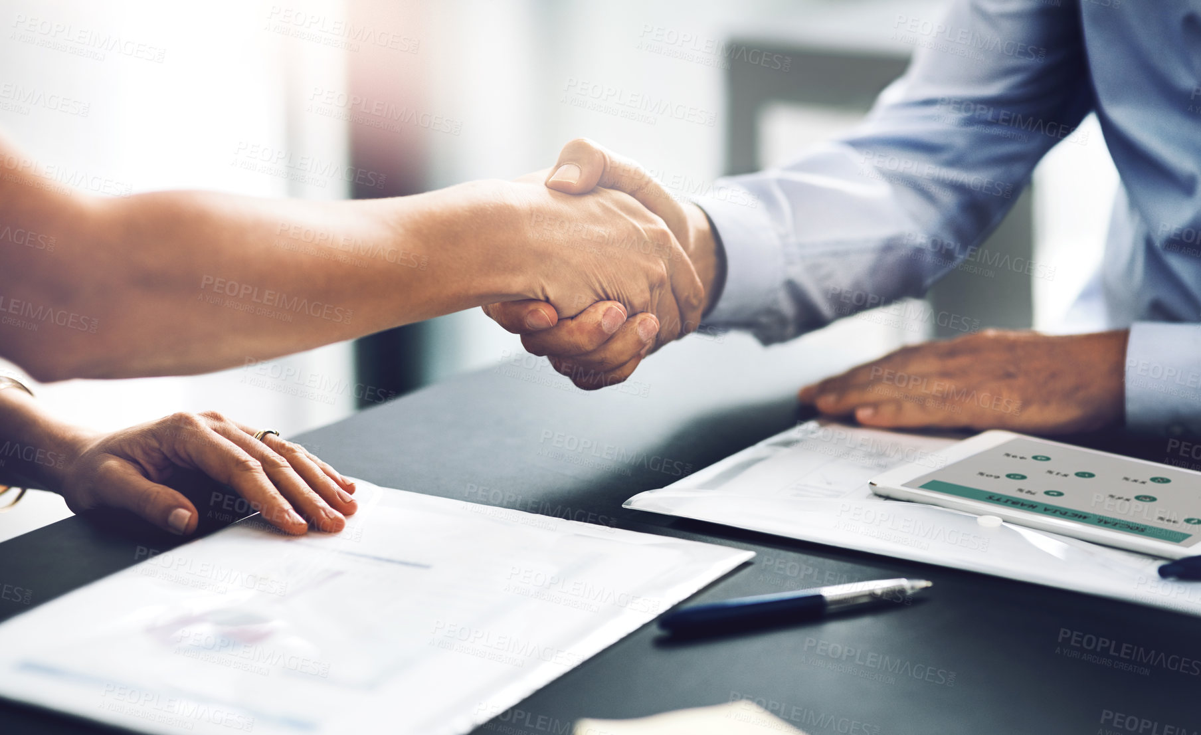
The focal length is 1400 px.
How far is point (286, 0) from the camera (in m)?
0.858
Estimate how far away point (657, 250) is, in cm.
92.4
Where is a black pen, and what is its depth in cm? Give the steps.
Position in the image: (784, 605)
Opposite edges: (659, 625), (931, 584)
Span in the image = √((931 − 659)² + (625 − 584)²) = 275 px
True span ≈ 13.0 cm
Depth = focal length × true span / span in the image = 1400 × 13.0 / 275 = 66.2 cm
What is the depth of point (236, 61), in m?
0.840
